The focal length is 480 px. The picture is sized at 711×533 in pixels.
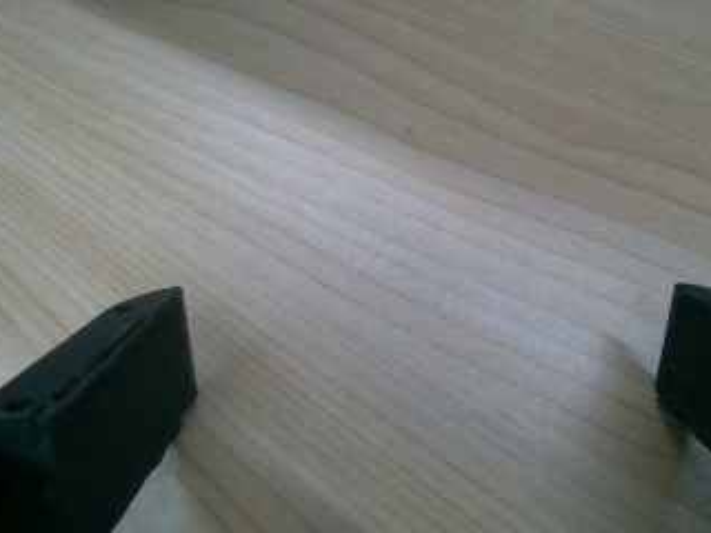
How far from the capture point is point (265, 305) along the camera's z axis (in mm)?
107

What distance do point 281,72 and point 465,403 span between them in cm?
10.4

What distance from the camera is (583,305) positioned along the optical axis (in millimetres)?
104

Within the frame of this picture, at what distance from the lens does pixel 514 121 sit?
129mm

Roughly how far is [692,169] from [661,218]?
0.063ft

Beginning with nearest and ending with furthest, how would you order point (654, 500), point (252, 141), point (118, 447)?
1. point (118, 447)
2. point (654, 500)
3. point (252, 141)

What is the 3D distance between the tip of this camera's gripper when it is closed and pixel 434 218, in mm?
19

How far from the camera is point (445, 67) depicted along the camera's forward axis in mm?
139

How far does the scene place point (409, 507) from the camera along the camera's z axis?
8.8 centimetres

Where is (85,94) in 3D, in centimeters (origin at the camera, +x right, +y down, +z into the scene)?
(-7.6, -4.8, 13.9)

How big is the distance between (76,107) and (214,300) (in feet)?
0.244

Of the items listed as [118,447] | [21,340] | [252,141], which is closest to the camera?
[118,447]

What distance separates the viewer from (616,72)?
0.445 ft

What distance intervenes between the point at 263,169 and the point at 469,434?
8.0cm

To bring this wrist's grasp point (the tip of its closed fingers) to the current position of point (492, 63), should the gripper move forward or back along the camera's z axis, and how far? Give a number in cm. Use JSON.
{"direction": "forward", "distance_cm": 2.7}

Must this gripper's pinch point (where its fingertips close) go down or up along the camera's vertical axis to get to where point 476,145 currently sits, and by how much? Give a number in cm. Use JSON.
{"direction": "up", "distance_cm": 3.8}

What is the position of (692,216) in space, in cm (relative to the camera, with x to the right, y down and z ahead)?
(8.2, -1.2, 11.3)

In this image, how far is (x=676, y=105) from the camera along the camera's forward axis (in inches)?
5.07

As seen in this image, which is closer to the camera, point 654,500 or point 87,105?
point 654,500

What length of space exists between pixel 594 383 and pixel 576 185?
0.164ft

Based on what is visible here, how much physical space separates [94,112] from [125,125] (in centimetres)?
1.1

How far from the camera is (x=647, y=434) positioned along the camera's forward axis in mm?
91

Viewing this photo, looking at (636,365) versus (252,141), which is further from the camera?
(252,141)

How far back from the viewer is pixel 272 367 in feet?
0.331

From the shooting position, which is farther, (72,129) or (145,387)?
(72,129)

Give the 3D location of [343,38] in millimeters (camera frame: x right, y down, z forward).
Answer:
(-3, -69, 146)

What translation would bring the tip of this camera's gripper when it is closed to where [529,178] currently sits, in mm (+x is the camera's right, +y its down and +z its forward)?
(29, -29, 8)
